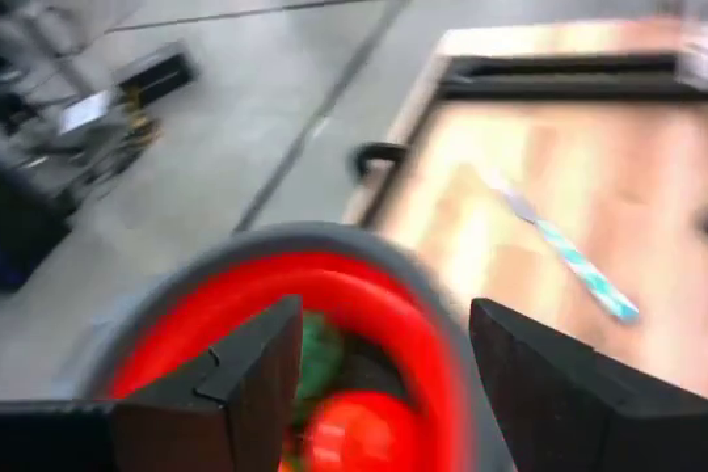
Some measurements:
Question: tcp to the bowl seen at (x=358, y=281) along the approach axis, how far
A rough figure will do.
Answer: roughly 4 inches

